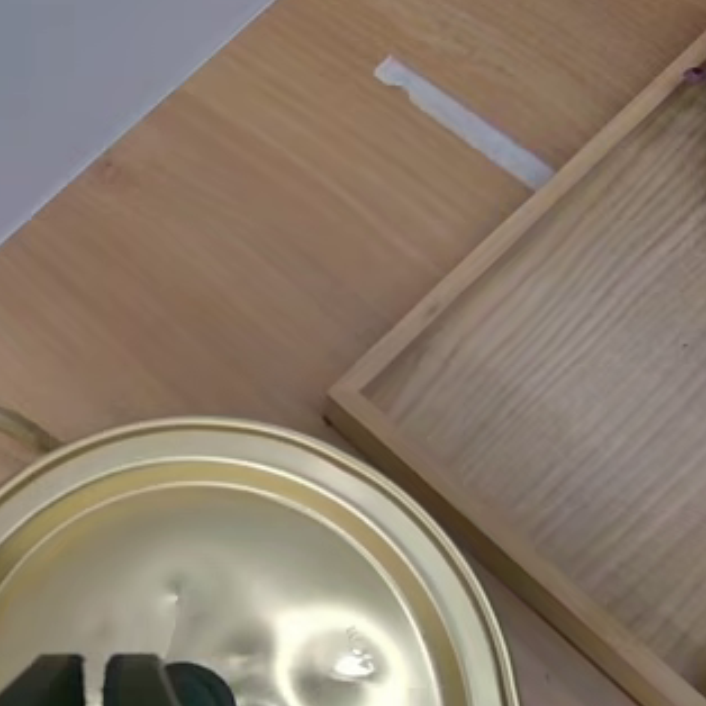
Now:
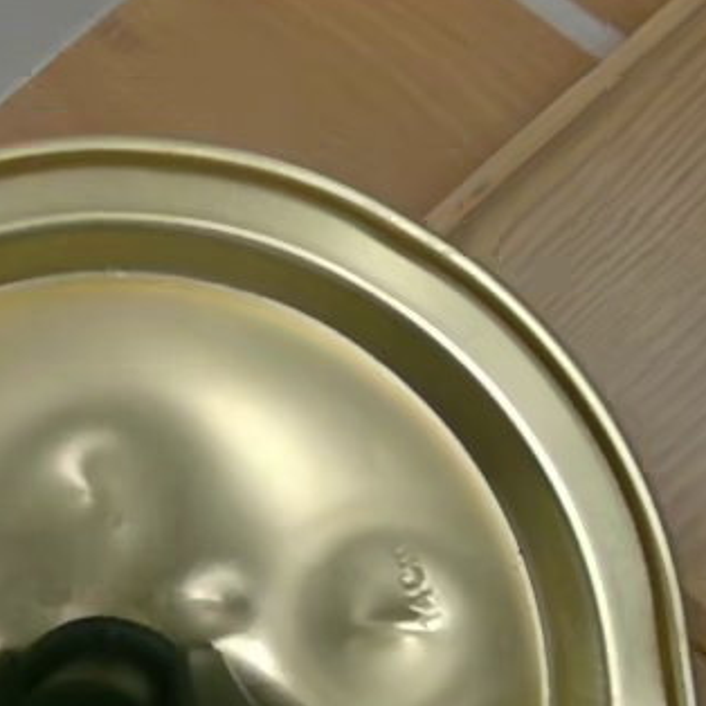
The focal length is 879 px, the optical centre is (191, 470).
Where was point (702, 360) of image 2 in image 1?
[630, 452]
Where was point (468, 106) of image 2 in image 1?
[422, 231]
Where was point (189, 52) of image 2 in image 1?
[177, 188]
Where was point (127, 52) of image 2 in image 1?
[121, 188]
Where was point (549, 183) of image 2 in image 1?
[493, 299]
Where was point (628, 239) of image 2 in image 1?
[563, 347]
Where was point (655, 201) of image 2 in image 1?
[584, 313]
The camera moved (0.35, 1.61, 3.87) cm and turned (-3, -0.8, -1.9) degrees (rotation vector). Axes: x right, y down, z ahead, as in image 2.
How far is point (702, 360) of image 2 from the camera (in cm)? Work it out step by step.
In image 1: (630, 452)
Lens distortion: small
With the camera's turn undone = (630, 452) rotated by (3, 0.8, 1.9) degrees = (647, 421)
Disparity in y = 421 - 360 = 61 px
Pixels from centre = 421 - 470 = -49 px
Depth = (focal length * move down - pixels from centre * move ahead) / disparity = (879 * 1.61 - (-49) * 3.87) / 61 = (1415.19 - (-189.63)) / 61 = 1604.82 / 61 = 26.3 cm
